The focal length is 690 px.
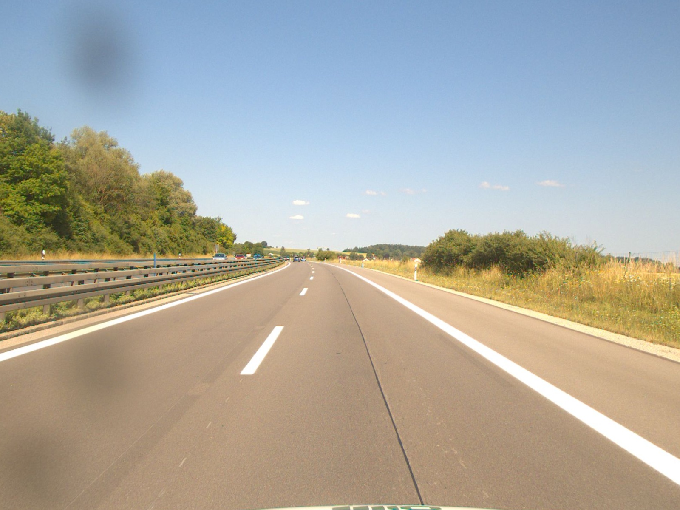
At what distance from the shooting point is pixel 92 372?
28.7ft

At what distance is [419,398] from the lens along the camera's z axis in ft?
24.5

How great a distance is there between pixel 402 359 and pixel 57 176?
5675 centimetres

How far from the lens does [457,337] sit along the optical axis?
42.8 feet

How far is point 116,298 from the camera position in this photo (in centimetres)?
1929

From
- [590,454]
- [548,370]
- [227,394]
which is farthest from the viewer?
[548,370]

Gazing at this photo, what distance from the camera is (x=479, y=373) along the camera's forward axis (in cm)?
916

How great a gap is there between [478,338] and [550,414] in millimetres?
6418

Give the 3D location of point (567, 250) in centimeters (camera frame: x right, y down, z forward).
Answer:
(1037, -22, 3109)

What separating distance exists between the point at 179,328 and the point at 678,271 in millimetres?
14752

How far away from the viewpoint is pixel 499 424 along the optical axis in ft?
20.5

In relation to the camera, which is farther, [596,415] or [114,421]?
[596,415]

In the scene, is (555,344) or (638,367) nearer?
(638,367)

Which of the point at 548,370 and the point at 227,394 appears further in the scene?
the point at 548,370

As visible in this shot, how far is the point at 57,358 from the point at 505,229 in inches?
1332

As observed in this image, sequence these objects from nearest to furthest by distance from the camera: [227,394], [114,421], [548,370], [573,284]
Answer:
[114,421] → [227,394] → [548,370] → [573,284]

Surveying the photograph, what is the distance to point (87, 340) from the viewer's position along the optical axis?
39.3ft

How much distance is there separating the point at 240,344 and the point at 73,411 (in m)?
5.19

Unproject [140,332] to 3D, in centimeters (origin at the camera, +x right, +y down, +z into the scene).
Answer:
(-380, 141, 1314)

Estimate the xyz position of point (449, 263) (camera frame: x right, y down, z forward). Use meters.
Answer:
(8.26, 0.59, 51.57)

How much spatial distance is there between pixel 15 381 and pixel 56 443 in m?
3.01

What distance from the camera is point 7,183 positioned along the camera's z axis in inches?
2369

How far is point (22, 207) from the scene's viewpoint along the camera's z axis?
2257 inches
